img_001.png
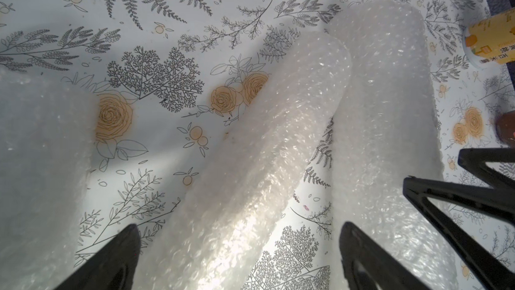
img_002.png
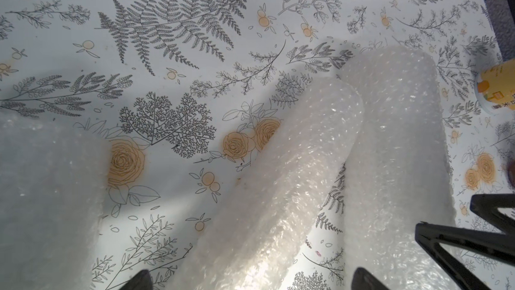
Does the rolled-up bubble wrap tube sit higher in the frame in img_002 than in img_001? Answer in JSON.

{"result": "no"}

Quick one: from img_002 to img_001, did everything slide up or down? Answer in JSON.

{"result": "up"}

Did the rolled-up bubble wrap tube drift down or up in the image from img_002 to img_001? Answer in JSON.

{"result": "up"}

